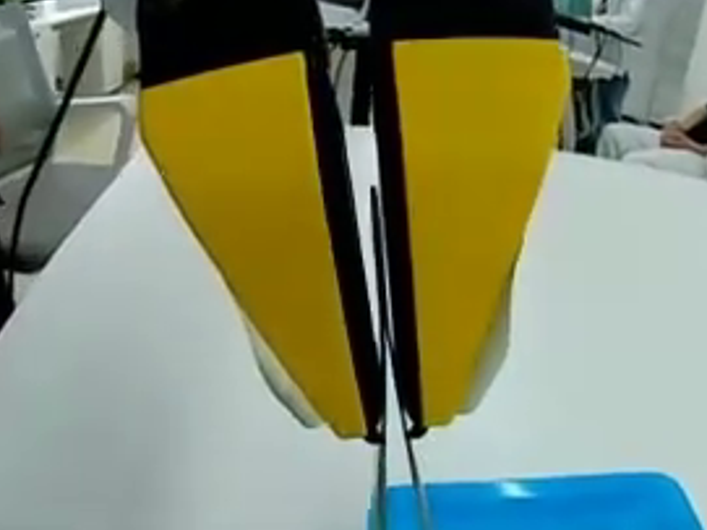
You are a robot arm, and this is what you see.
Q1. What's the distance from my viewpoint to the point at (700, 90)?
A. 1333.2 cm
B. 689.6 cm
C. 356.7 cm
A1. C

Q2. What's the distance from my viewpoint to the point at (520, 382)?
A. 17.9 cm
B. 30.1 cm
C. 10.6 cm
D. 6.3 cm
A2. B

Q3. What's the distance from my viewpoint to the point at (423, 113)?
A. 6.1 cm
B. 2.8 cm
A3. A

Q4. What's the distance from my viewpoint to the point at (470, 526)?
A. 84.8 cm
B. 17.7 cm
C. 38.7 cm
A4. B

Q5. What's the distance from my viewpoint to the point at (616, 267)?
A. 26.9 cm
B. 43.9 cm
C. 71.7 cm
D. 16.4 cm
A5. B

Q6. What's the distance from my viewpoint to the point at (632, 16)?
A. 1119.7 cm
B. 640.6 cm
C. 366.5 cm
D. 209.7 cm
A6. D

